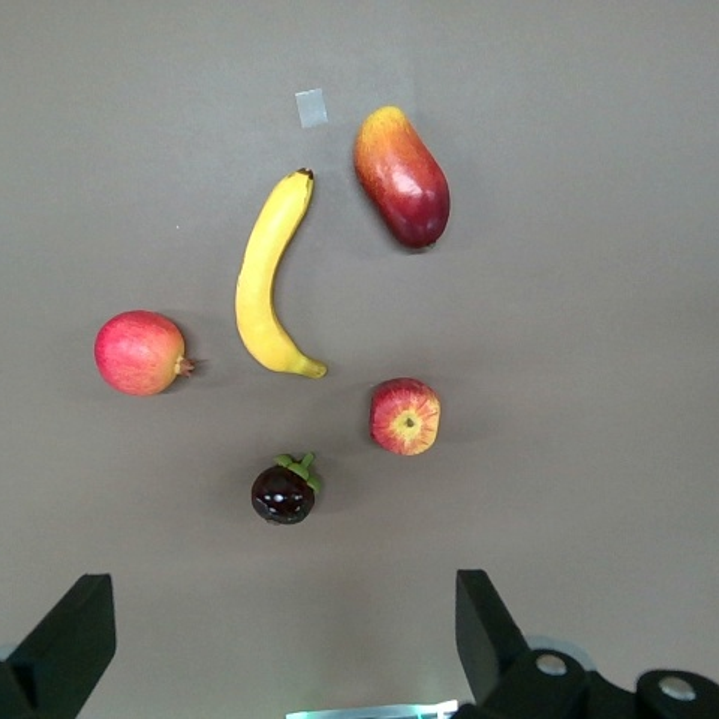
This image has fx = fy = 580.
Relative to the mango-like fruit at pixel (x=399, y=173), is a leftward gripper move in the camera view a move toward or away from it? away from
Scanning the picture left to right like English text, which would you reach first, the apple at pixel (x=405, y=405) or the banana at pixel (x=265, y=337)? the banana
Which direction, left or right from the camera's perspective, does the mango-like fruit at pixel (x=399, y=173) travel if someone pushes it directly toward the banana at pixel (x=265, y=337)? left
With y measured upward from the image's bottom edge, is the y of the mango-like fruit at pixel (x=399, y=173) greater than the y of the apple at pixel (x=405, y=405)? yes
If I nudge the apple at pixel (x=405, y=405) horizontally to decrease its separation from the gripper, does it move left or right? left
